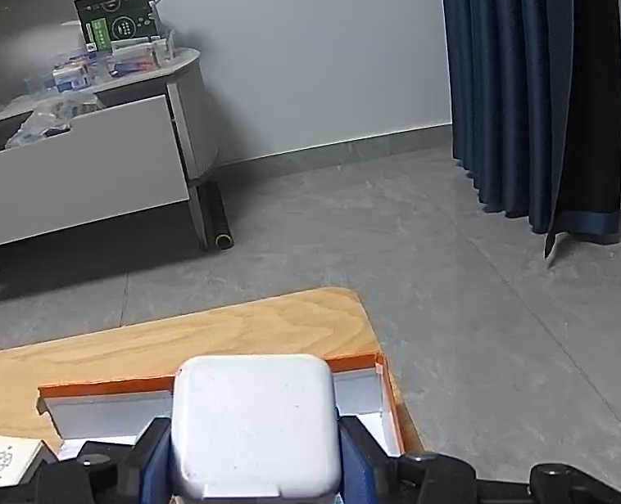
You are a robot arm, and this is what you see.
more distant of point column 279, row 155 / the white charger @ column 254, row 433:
Point column 279, row 155.
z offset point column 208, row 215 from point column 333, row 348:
3 feet.
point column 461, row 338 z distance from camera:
3 feet.
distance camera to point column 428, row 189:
5 feet.
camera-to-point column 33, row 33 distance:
5 feet.
